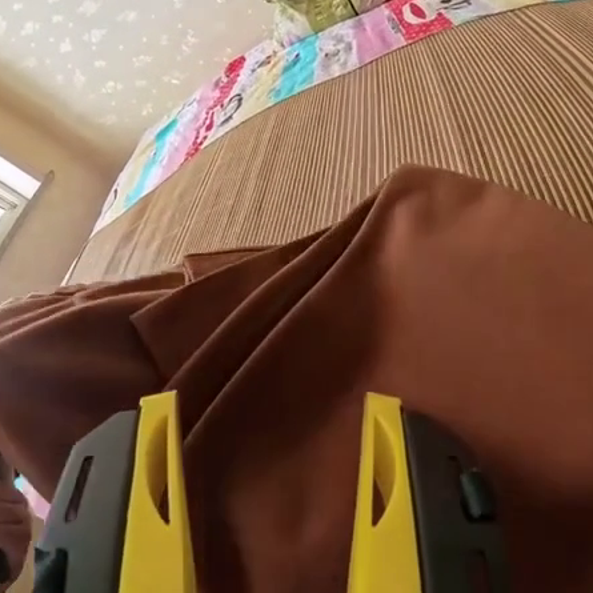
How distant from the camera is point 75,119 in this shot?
6.101ft

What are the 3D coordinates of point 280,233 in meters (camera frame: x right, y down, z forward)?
(-0.023, -0.092, 0.555)

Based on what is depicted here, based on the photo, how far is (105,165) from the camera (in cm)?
212.4

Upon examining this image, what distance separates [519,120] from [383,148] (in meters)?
0.194

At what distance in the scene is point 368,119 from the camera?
2.025 ft

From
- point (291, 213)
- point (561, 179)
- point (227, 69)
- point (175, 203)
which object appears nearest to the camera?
point (561, 179)

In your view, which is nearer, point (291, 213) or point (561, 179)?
point (561, 179)

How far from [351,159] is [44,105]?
211.5 centimetres

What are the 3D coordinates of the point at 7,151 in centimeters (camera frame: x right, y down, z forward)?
(-155.5, -93.3, 169.4)

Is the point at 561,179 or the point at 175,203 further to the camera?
the point at 175,203

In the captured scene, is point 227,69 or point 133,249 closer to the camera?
point 133,249

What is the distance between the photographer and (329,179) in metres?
0.569

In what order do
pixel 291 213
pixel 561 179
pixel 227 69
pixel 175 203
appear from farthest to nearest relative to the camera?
pixel 227 69 > pixel 175 203 > pixel 291 213 > pixel 561 179

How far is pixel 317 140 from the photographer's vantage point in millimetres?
671

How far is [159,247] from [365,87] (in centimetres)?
55.3

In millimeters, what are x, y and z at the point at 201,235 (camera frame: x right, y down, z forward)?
(-180, -123, 720)

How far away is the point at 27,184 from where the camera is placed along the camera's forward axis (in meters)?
1.832

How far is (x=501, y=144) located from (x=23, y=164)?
228.2cm

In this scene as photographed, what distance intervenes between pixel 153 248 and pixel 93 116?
1.578 metres

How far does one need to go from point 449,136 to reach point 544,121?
0.408ft

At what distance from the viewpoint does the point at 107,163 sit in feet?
6.988

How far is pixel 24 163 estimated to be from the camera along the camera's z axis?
176.2cm

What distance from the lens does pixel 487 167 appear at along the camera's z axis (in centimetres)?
39.7
